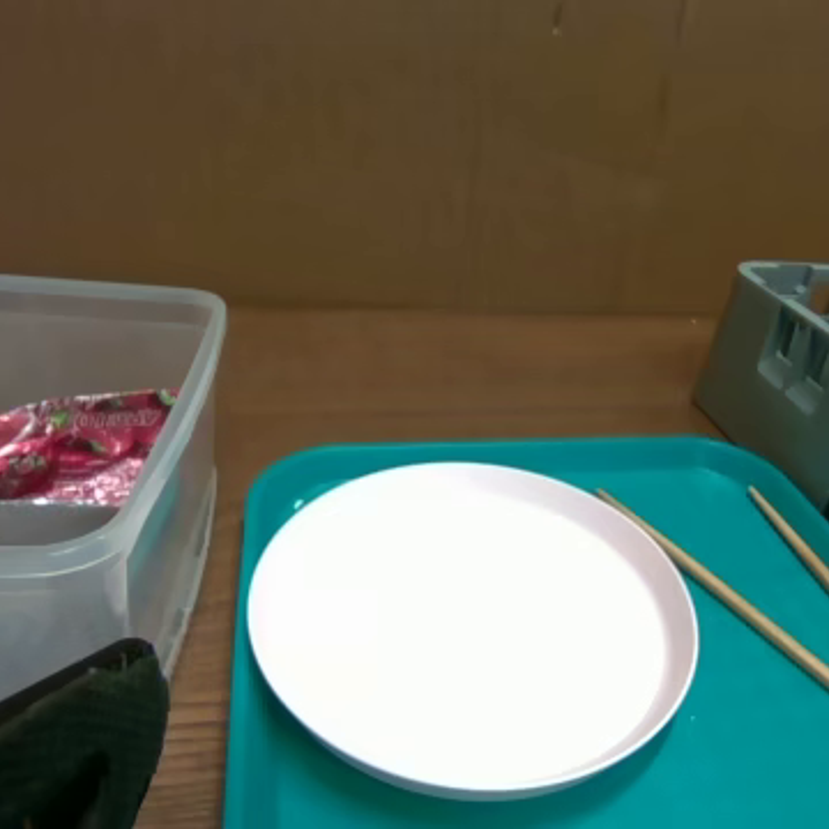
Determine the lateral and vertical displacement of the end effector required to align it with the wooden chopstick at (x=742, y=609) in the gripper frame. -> Aligning the claw with the wooden chopstick at (x=742, y=609) in the gripper's own frame takes 104 millimetres to the right and 167 millimetres down.
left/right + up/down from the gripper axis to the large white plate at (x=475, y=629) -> The gripper should go 22 millimetres to the left and 151 millimetres down.
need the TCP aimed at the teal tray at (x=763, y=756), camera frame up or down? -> Needs to go down.
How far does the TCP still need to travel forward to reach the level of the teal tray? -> Close to 133 millimetres.
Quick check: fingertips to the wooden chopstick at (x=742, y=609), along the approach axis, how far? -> 210 millimetres in the pointing direction.
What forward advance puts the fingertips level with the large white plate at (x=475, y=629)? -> 178 millimetres.
